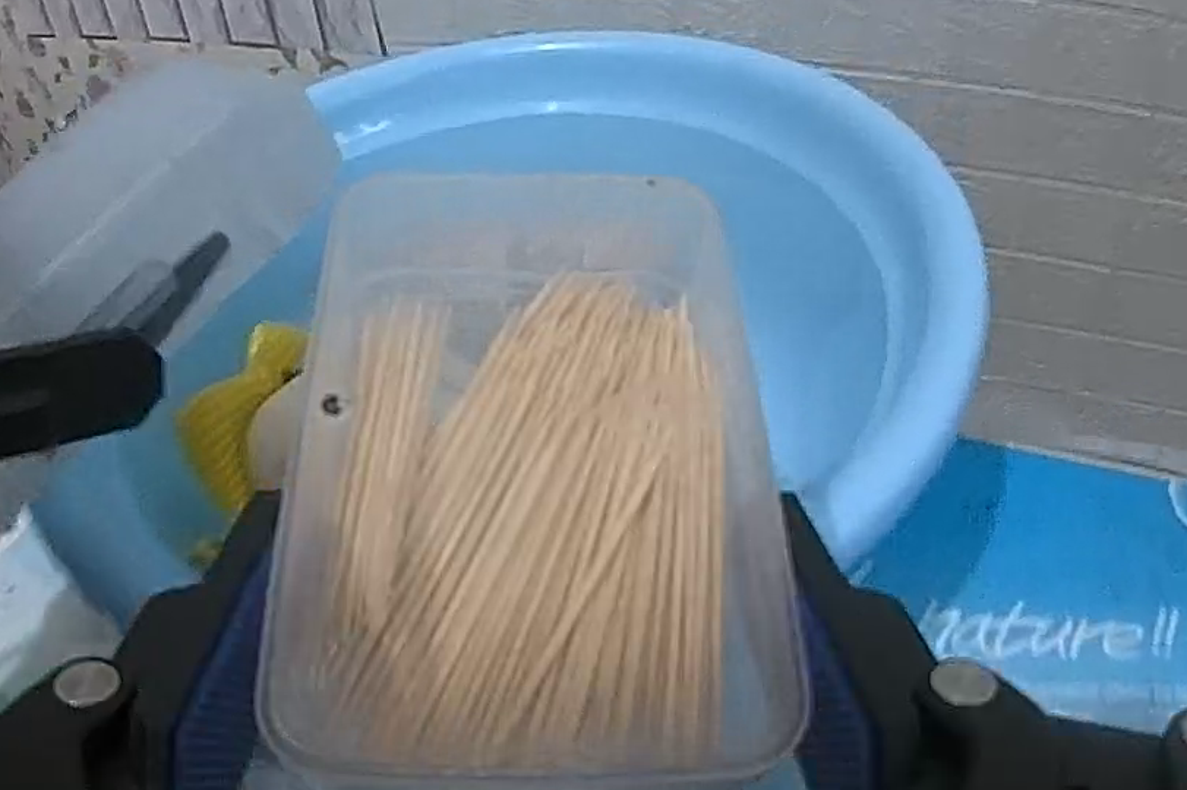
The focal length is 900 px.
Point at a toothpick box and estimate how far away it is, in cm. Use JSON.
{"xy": [530, 515], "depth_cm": 10.8}
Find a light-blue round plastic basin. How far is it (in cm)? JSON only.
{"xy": [874, 252], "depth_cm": 23.0}
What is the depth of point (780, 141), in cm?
27.5
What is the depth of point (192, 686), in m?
0.075
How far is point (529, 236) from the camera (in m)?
0.140
